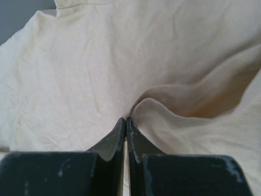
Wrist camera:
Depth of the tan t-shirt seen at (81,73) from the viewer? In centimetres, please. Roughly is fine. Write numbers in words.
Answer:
twenty-one centimetres
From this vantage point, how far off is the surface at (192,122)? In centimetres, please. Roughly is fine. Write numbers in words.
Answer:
fifteen centimetres
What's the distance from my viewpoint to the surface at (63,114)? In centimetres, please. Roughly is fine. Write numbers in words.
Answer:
twenty-four centimetres
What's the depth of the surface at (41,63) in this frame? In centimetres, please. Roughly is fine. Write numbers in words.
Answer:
twenty-four centimetres
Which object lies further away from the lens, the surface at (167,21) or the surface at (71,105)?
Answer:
the surface at (71,105)
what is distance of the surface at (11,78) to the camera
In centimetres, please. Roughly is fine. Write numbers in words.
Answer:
twenty-nine centimetres
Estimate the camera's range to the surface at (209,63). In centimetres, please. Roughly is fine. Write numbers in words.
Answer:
thirteen centimetres
